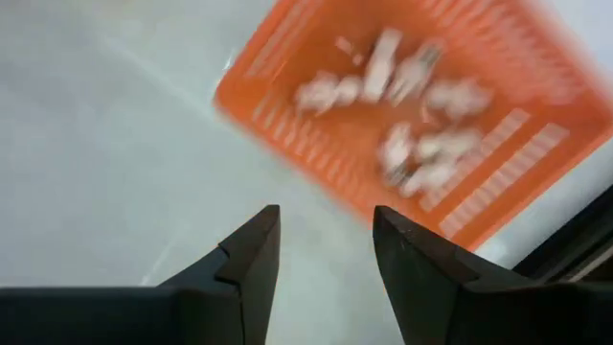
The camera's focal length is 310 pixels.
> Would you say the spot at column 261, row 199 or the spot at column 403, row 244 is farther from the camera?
The more distant is the spot at column 261, row 199.
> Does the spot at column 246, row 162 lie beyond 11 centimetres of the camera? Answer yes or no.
yes
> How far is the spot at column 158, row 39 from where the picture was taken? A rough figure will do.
Approximately 18 centimetres.
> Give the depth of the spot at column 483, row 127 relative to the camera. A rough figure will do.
The depth is 19 centimetres.
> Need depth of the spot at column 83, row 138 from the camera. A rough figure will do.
Roughly 20 centimetres.
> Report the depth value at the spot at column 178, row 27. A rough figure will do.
I'd say 18 centimetres.
